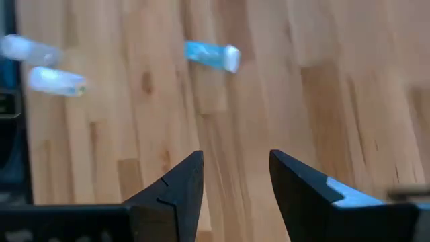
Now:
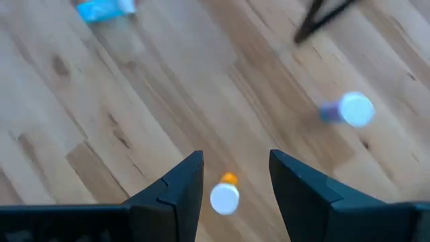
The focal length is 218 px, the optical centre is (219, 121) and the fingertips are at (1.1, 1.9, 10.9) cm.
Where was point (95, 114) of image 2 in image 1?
[155, 142]
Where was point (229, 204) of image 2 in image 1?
out of view
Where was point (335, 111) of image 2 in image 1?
out of view
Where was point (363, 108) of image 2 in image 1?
out of view
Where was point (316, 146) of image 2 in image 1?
out of view
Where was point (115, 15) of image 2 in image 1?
[215, 66]
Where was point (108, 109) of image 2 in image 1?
[167, 145]
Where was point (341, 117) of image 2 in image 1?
out of view
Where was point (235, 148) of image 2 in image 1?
out of view
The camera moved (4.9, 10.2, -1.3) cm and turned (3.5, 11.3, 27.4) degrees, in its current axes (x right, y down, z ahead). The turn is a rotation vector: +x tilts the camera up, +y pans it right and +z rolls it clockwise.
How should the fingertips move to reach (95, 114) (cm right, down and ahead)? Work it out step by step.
Match in image 1: (155, 142)
Lens distortion: small
Corrected for the turn = (155, 142) rotated by (-3.5, -11.3, -27.4) degrees = (128, 197)
Shift in y = 197 − 114 = 83 px
Pixels from centre = 197 − 121 = 76 px
Depth = (focal length × move down − pixels from centre × move ahead) / shift = (218 × 10.2 − 76 × (-1.3)) / 83 = (2223.6 − (-98.8)) / 83 = 2322.4 / 83 = 28.0 cm
Right of the camera = (x − centre x) × depth / focal length = (95 − 219) × 28.0 / 218 = -15.9 cm
Down from the camera = (y − centre y) × depth / focal length = (114 − 121) × 28.0 / 218 = -0.9 cm
From the fingertips = (right, down, depth) − fingertips = (-15.9, -0.9, 28.0) − (1.1, 1.9, 10.9) = (-17.0, -2.8, 17.1) cm
Between the fingers? no
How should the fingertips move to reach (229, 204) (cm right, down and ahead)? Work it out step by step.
Match in image 1: out of view, so can't triangulate
Depth by eye ≈ 19.8 cm
Right of the camera = (x − centre x) × depth / focal length = (229 − 219) × 19.8 / 218 = 0.9 cm
Down from the camera = (y − centre y) × depth / focal length = (204 − 121) × 19.8 / 218 = 7.5 cm
From the fingertips = (right, down, depth) − fingertips = (0.9, 7.5, 19.8) − (1.1, 1.9, 10.9) = (-0.2, 5.6, 8.9) cm
Between the fingers? no
